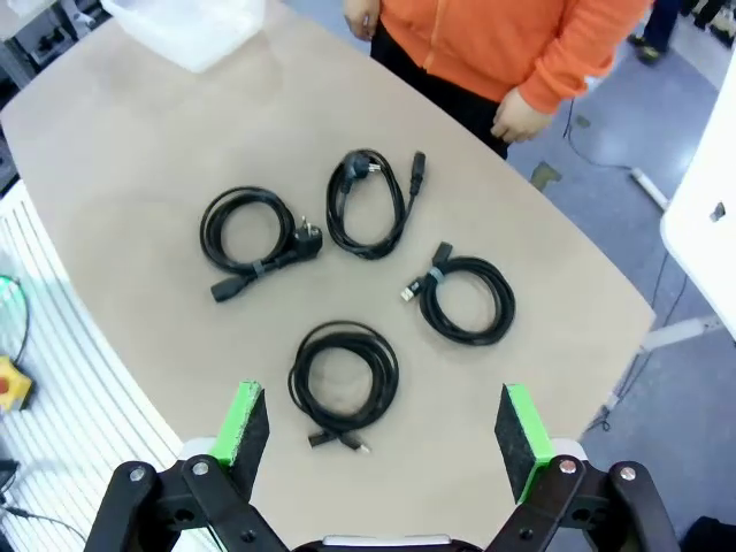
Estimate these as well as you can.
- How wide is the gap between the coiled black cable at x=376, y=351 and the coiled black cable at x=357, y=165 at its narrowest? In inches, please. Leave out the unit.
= 3.2
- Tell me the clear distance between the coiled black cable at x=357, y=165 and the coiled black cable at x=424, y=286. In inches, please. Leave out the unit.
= 1.8
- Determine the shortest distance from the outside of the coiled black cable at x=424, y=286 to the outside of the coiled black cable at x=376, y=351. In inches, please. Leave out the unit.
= 2.1
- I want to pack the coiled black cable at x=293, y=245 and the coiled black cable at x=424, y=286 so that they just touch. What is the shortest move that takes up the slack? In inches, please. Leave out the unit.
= 4.5
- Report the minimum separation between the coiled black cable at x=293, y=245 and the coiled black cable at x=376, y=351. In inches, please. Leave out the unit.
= 3.1
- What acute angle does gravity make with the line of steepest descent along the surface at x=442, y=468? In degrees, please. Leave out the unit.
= 90
